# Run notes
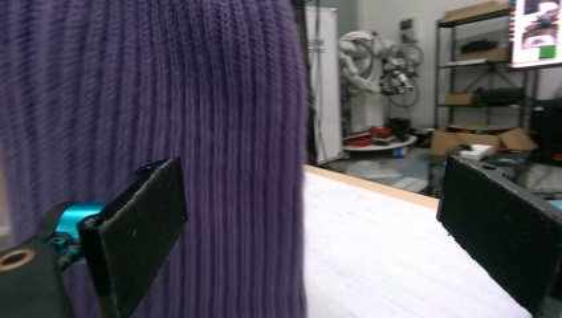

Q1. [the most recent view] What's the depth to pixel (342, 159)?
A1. I'd say 294.5cm.

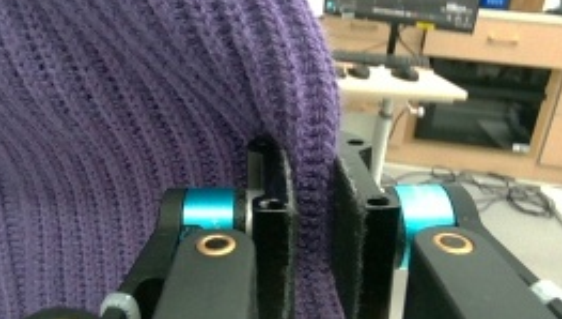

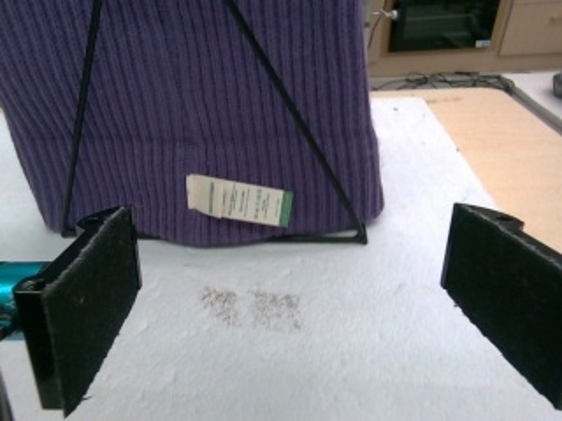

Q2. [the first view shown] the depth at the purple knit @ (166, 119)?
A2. Its depth is about 13.5cm.

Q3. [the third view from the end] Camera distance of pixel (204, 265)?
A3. I'd say 14.5cm.

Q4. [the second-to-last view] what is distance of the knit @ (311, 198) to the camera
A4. Roughly 9.7cm.

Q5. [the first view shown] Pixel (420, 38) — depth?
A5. 304.1cm, roughly.

